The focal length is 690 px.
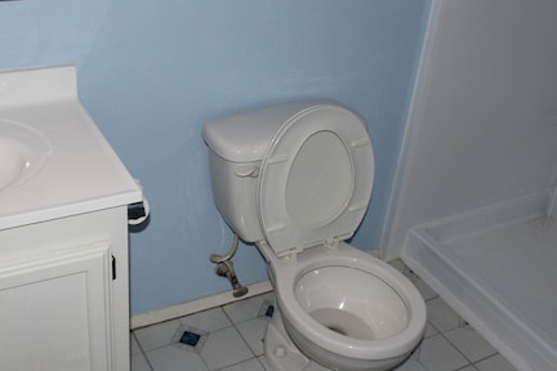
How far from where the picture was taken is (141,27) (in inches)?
65.5

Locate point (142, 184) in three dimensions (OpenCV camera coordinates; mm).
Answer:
(-374, -2, 1900)

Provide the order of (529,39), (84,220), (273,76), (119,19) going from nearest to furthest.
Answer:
(84,220), (119,19), (273,76), (529,39)

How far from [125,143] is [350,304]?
774 mm

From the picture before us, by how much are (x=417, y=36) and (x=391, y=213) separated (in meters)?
0.65

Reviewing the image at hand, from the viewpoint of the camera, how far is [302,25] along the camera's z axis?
1.88 metres

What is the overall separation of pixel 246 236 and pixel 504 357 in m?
0.92

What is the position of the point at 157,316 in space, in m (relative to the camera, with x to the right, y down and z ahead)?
(-0.38, 0.41, 2.17)

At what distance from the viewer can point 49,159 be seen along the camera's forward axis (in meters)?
1.42

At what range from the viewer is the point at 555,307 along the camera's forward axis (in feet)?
7.83

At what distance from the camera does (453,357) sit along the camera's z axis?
7.12ft

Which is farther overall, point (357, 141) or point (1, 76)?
point (357, 141)

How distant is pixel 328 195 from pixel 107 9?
767mm

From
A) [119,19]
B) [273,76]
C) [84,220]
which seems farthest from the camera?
[273,76]

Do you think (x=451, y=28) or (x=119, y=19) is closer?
(x=119, y=19)

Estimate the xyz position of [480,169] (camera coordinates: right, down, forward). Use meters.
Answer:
(0.74, -0.06, 2.55)

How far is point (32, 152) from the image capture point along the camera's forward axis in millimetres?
1448

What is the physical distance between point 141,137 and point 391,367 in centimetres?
87

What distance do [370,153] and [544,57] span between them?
0.91 m

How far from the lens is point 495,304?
7.27 feet

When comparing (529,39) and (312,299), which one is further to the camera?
(529,39)

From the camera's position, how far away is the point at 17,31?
153cm

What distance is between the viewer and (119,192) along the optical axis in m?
1.34
